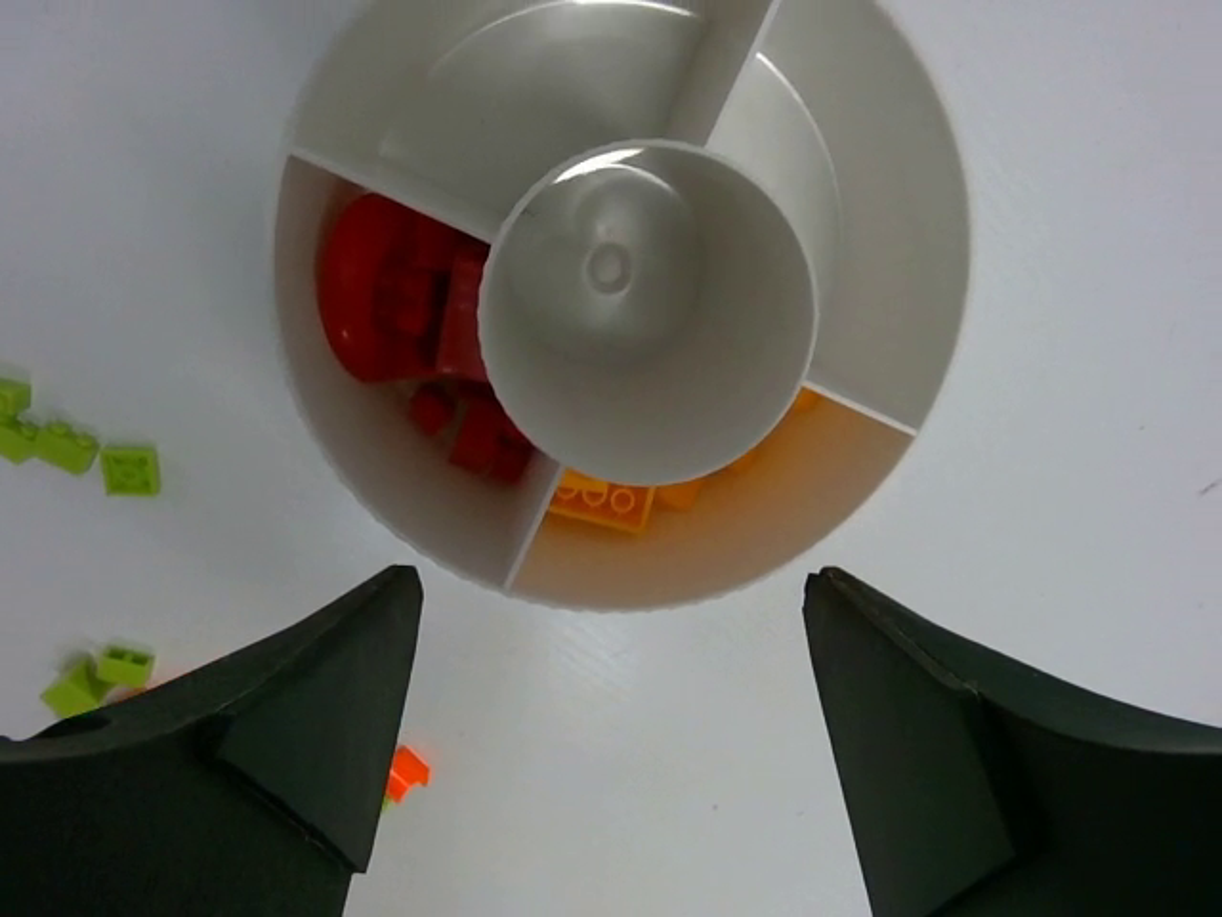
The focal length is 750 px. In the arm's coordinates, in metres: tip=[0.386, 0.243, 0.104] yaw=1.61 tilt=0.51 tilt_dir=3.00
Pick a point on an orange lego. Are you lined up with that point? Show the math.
Orange lego: pixel (621, 507)
Where the gripper would land: (591, 478)
Offset right in the picture ≈ 0.009 m
Offset up in the picture ≈ -0.010 m
Picture right, in the arm's axes = (cos(yaw), sin(yaw)) = (cos(1.61), sin(1.61)) = (-0.039, 0.999)
Picture up, in the arm's axes = (-sin(yaw), cos(yaw)) = (-0.999, -0.039)
Move = offset right × picture right + offset up × picture up = 0.009 × (-0.039, 0.999) + (-0.010) × (-0.999, -0.039) = (0.010, 0.009) m
Target = tip + move = (0.386, 0.243) + (0.010, 0.009) = (0.396, 0.252) m
Distance to move = √(0.010² + 0.009²) = 0.013 m
Lined up (within 0.02 m)? 0.013 < 0.02, so yes
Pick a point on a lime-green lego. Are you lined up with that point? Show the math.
Lime-green lego: pixel (128, 467)
Where the gripper would land: (591, 478)
Offset right in the picture ≈ -0.151 m
Offset up in the picture ≈ -0.012 m
Picture right, in the arm's axes = (cos(yaw), sin(yaw)) = (cos(1.61), sin(1.61)) = (-0.039, 0.999)
Picture up, in the arm's axes = (-sin(yaw), cos(yaw)) = (-0.999, -0.039)
Move = offset right × picture right + offset up × picture up = -0.151 × (-0.039, 0.999) + (-0.012) × (-0.999, -0.039) = (0.018, -0.150) m
Target = tip + move = (0.386, 0.243) + (0.018, -0.150) = (0.404, 0.093) m
Distance to move = √(0.018² + (-0.150)²) = 0.151 m
Lined up (within 0.02 m)? 0.151 ≥ 0.02, so no
